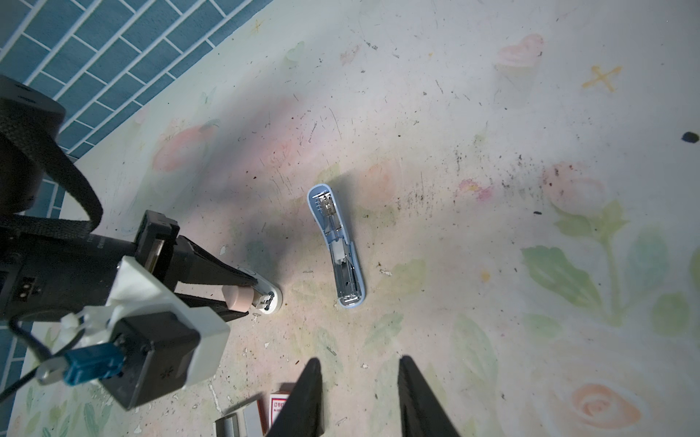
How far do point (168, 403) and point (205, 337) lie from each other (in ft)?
0.93

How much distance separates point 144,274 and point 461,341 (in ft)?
0.72

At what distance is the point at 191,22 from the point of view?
46.8 cm

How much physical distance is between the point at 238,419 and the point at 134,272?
0.20 meters

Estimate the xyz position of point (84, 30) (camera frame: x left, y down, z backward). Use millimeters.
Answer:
(491, -337, -448)

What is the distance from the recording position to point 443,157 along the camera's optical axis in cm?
23.3

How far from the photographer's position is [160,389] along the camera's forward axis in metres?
0.11

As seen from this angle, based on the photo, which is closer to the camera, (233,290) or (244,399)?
(233,290)

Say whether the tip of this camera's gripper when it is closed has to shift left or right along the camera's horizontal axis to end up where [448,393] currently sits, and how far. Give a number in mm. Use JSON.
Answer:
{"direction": "right", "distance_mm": 71}

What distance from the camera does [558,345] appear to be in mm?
168

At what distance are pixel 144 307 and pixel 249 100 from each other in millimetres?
350

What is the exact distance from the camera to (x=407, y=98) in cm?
26.7

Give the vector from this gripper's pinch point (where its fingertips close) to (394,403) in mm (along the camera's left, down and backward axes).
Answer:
(-32, 82, -106)

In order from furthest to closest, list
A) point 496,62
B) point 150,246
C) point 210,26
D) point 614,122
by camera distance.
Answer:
point 210,26 → point 496,62 → point 614,122 → point 150,246

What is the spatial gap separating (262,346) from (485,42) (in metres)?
0.37

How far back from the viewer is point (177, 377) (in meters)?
0.12

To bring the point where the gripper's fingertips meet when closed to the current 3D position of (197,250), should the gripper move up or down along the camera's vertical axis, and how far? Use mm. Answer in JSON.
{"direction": "up", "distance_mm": 34}

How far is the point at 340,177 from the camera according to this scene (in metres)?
0.28

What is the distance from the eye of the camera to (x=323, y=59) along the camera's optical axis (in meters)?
0.34

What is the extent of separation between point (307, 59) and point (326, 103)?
94mm

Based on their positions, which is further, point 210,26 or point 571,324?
point 210,26

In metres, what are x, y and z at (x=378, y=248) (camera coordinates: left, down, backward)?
(-0.022, 0.019, -0.238)

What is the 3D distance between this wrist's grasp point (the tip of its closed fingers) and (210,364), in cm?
8.4

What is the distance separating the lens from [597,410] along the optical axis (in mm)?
153

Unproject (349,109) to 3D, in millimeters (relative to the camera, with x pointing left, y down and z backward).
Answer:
(8, -135, -298)

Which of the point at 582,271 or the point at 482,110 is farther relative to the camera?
the point at 482,110

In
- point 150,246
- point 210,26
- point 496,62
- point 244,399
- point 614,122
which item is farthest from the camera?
point 210,26
